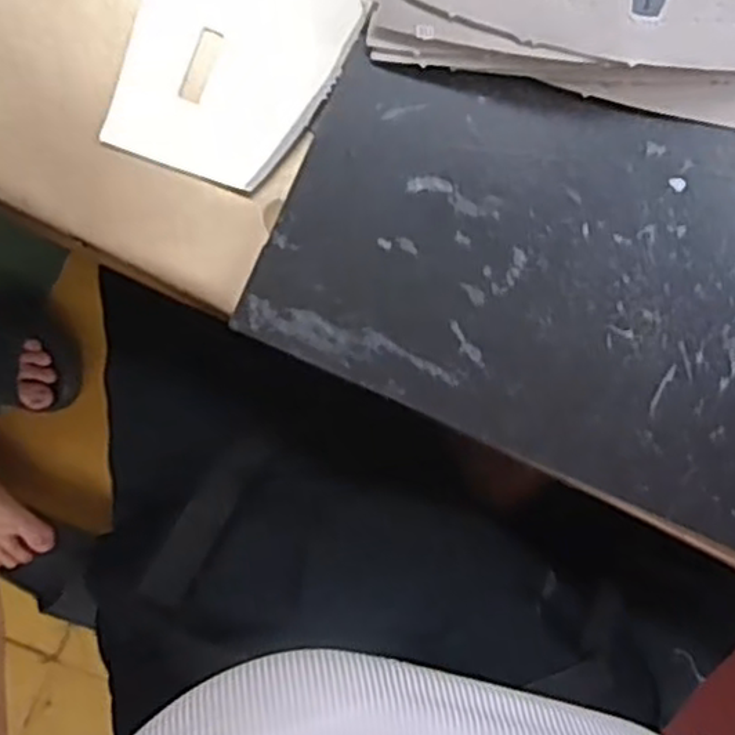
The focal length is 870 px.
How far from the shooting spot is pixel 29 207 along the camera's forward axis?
42.4 cm

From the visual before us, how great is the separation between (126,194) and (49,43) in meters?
0.075

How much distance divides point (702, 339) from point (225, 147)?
243 millimetres

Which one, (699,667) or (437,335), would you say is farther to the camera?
(699,667)

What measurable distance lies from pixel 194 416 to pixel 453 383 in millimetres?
190

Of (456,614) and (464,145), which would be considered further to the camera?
(456,614)

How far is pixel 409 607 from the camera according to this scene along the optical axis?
44.4cm

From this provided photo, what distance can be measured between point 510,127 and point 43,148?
8.51 inches

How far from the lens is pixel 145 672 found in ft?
1.522

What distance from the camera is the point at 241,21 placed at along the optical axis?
0.411m

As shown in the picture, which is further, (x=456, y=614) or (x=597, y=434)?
(x=456, y=614)

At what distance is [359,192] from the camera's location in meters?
0.397

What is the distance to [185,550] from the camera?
473 mm

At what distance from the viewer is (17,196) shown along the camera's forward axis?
1.384 ft

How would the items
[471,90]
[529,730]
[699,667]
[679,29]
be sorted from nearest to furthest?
[529,730] → [679,29] → [471,90] → [699,667]

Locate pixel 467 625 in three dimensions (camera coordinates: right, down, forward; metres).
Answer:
(0.053, 0.132, 0.443)

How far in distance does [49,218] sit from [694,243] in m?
0.303

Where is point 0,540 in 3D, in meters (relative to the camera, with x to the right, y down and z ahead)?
(-0.439, 0.211, 1.103)

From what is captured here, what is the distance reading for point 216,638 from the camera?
1.459ft

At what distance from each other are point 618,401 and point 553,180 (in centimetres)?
10.8

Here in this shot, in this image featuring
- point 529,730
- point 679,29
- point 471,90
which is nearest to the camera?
point 529,730

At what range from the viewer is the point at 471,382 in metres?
0.404

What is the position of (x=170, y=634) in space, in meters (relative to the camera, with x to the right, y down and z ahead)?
(-0.097, 0.135, 0.450)
